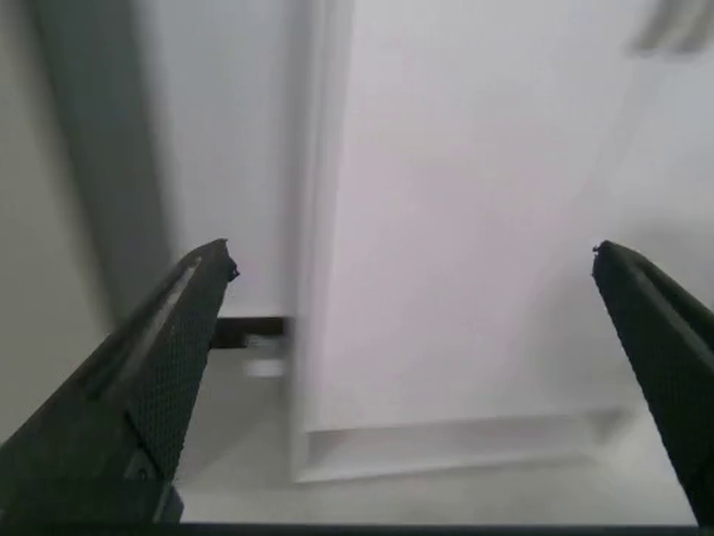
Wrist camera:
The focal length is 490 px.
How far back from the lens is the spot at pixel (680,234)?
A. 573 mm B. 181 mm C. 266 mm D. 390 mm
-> D
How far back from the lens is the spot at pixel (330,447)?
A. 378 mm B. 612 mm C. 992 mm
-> B
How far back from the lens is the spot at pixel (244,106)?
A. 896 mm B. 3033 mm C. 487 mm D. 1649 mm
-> C
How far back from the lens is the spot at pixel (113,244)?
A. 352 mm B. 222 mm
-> A
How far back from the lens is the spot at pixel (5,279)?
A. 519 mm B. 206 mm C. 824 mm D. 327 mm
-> D
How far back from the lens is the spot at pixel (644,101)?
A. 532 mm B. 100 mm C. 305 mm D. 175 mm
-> C
